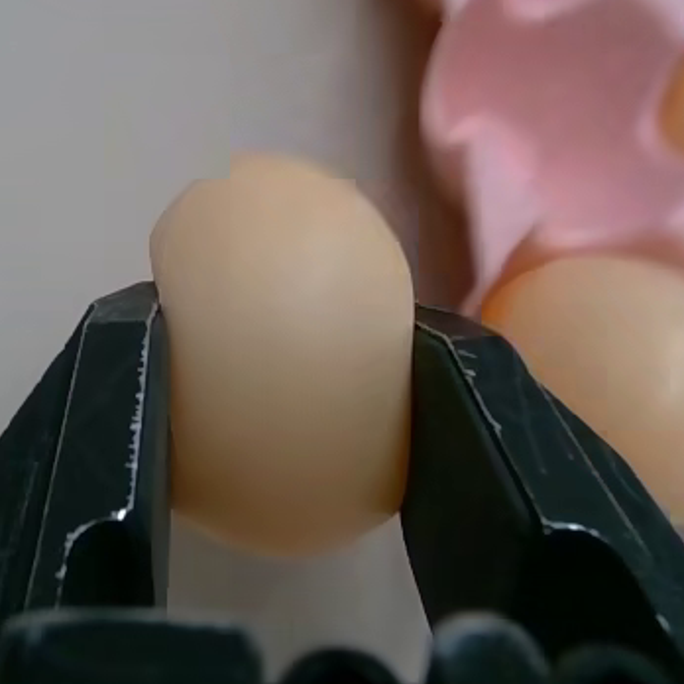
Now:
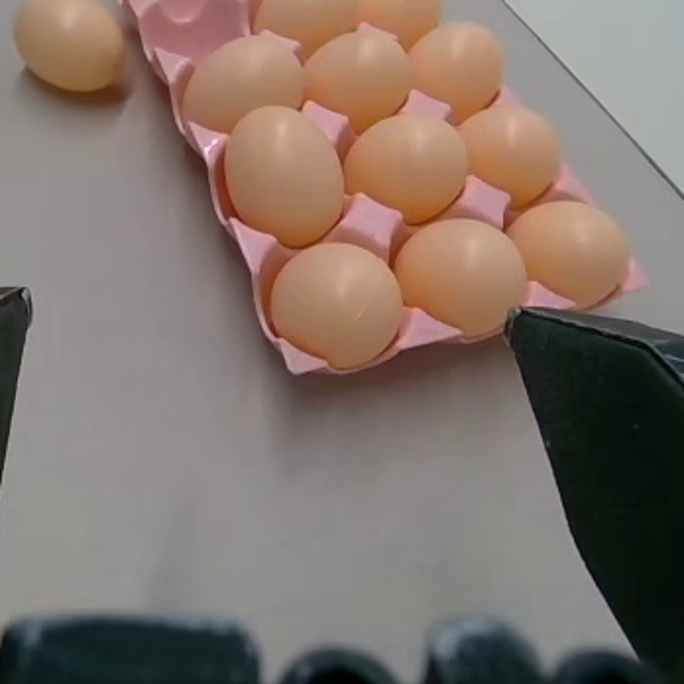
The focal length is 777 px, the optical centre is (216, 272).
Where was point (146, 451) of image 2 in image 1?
hidden
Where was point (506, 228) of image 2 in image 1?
out of view
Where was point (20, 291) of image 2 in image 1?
on the gripper
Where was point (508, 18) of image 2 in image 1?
out of view
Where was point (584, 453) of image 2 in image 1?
on the gripper
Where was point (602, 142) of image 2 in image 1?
out of view
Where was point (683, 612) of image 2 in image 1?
on the gripper
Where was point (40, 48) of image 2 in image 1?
out of view
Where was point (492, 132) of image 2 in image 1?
out of view
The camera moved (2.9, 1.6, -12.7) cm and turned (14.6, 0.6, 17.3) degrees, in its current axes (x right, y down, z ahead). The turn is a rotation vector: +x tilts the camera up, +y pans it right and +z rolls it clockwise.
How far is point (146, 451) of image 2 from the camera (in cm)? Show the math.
In image 1: hidden, so can't triangulate
Estimated depth ≈ 23.4 cm
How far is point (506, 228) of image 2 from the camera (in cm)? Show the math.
In image 1: out of view, so can't triangulate
Estimated depth ≈ 28.1 cm
